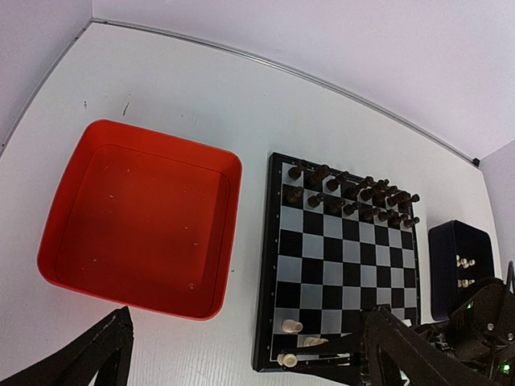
Where along the depth axis is the board near 346,265, counting from the camera?
=> Roughly 13.6 inches from the viewpoint.
How big is the sideways gap from the hand to the board near 346,265, and which way?
=> My estimate is 5.1 inches to the right.
